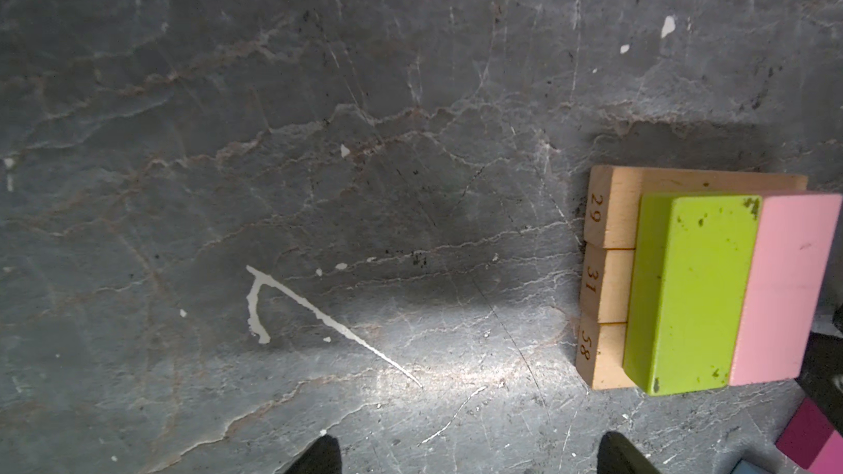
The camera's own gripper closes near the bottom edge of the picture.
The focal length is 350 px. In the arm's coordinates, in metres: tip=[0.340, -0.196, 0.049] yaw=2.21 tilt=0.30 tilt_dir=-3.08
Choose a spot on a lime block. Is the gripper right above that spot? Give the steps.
Lime block: pixel (688, 294)
Going straight down, the gripper lands at: (449, 380)
Offset right in the image ~ 0.071 m
Offset up in the image ~ 0.038 m
Image right, in the arm's axes = (cos(yaw), sin(yaw)) = (cos(2.21), sin(2.21)) = (-0.597, 0.803)
Image up, in the arm's axes = (-sin(yaw), cos(yaw)) = (-0.803, -0.597)
Move = offset right * image right + offset up * image up = 0.071 * (-0.597, 0.803) + 0.038 * (-0.803, -0.597) = (-0.073, 0.034) m
Goal = tip + move = (0.340, -0.196) + (-0.073, 0.034) = (0.267, -0.162) m
Distance to move = sqrt((-0.073)**2 + 0.034**2) = 0.081 m
Lined up (within 0.02 m)? 0.081 >= 0.02, so no
